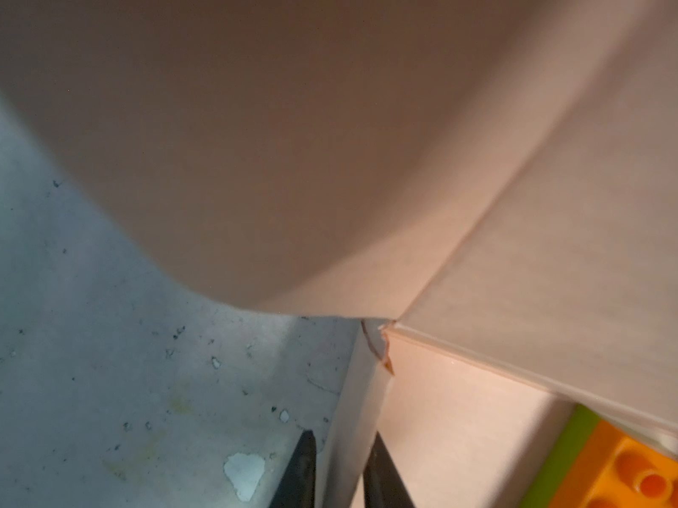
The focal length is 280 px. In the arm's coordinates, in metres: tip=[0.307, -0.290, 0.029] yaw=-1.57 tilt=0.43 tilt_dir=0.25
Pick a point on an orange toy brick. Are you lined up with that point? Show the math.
Orange toy brick: at (619, 475)
Spot straight below the gripper: (341, 411)
Gap right in the image ~ 0.084 m
Gap up in the image ~ -0.003 m
Image right, in the arm's axes = (cos(yaw), sin(yaw)) = (cos(-1.57), sin(-1.57)) = (0.001, -1.000)
Image up, in the arm's axes = (-sin(yaw), cos(yaw)) = (1.000, 0.001)
Move = gap right * image right + gap up * image up = 0.084 * (0.001, -1.000) + (-0.003) * (1.000, 0.001) = (-0.003, -0.084) m
Target = tip + move = (0.307, -0.290) + (-0.003, -0.084) = (0.304, -0.374) m
Distance to move = sqrt((-0.003)**2 + (-0.084)**2) = 0.084 m
Lined up (within 0.02 m)? 0.084 >= 0.02, so no
